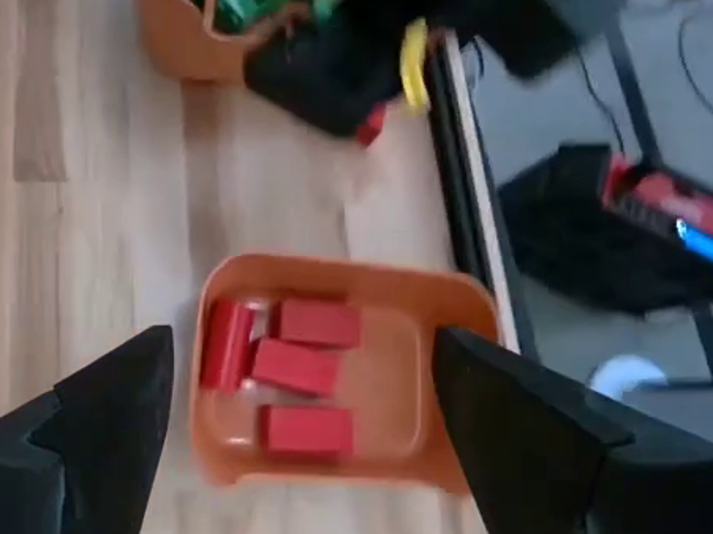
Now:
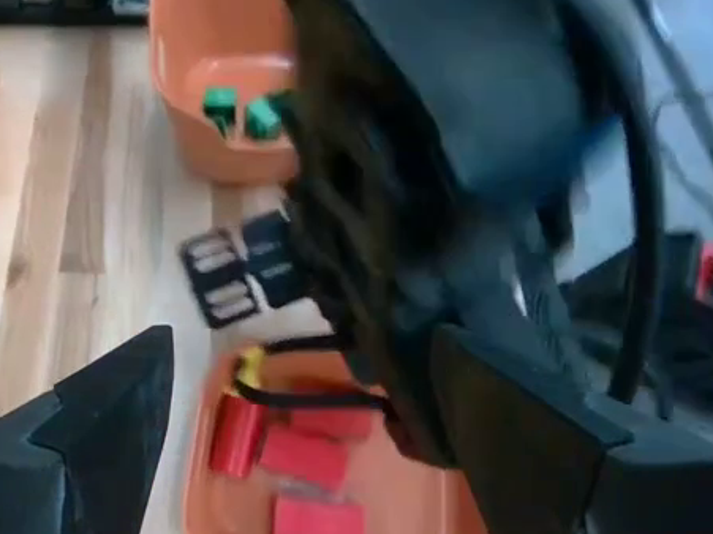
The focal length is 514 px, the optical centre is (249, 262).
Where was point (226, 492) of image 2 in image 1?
[218, 405]
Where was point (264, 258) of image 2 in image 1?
moved
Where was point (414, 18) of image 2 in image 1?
moved
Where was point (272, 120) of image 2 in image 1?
[248, 9]
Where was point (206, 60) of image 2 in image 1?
out of view
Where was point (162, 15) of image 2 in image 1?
out of view
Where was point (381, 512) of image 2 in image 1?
[365, 413]
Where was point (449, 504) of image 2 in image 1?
[425, 401]
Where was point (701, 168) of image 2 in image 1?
[609, 82]
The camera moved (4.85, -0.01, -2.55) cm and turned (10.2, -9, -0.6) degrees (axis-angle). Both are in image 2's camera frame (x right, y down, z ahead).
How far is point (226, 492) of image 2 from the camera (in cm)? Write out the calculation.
Same point in image 1: (218, 405)
Lens distortion: small
Without the rotation = (218, 405) rotated by (-10.2, 9, 0.6) degrees = (298, 511)
Parallax in x = 298 - 226 = 72 px
Pixels from centre = 298 - 249 = 49 px
Depth = (focal length * move right - pixels from centre * move ahead) / parallax = (514 * 4.85 - 49 * (-2.55)) / 72 = (2492.9 - (-124.95)) / 72 = 2617.85 / 72 = 36.4 cm
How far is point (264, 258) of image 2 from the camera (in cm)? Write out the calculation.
Same point in image 1: it moved, so can't triangulate
Estimated depth ~ 29.1 cm
